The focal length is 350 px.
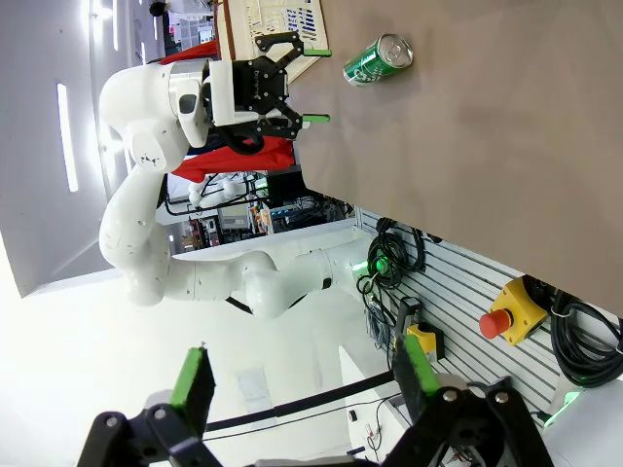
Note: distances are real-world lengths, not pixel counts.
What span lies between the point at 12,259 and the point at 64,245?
86.3cm

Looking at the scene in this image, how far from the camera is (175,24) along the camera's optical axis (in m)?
6.933

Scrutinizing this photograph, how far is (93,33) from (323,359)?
516.4 centimetres

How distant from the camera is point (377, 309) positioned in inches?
40.40

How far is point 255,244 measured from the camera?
83.73 inches

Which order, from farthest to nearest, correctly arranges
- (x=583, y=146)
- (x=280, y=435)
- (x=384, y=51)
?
(x=280, y=435)
(x=384, y=51)
(x=583, y=146)

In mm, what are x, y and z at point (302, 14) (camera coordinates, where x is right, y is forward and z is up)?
(-21, 633, 479)

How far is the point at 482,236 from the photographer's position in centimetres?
37.6

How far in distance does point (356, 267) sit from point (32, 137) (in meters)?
2.902

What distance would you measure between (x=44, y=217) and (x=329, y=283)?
259.1 centimetres

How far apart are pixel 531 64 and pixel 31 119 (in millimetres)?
3336

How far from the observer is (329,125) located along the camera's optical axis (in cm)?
77.6

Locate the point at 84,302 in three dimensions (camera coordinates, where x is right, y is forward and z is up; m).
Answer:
(-1.339, 1.743, -0.357)

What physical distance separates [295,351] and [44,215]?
227.9cm

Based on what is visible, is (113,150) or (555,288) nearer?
(555,288)

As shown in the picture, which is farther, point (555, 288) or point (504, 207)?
point (555, 288)

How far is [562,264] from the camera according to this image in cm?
26.5

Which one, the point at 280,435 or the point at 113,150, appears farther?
the point at 113,150

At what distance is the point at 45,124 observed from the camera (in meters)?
2.406

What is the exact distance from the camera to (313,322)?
2.048 meters

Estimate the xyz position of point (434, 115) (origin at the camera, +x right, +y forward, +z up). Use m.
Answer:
(0.155, 0.407, 0.160)

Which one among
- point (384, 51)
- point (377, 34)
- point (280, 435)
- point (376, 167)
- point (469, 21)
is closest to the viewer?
point (469, 21)

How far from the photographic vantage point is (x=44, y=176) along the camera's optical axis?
2344 millimetres
